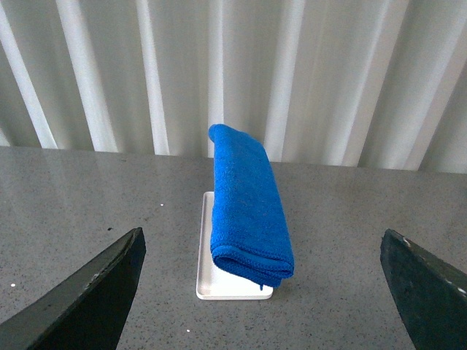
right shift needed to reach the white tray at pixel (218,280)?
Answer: No.
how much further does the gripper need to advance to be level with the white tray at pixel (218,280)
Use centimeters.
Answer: Close to 21.3cm.
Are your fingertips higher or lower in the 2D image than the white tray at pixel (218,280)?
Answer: In the 2D image, the fingertips appear higher than the white tray at pixel (218,280).
